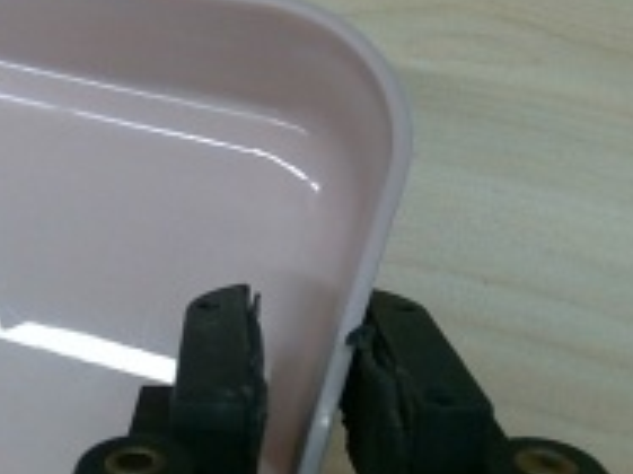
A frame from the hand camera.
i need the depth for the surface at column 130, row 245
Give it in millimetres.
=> 186 millimetres.
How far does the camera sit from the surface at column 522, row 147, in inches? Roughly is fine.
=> 8 inches.
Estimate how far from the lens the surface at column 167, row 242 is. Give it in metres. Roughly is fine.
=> 0.19 metres.
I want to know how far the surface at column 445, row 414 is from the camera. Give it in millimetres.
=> 74 millimetres.
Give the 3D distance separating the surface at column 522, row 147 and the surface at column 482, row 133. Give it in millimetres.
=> 11 millimetres.
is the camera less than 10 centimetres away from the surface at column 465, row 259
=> No.
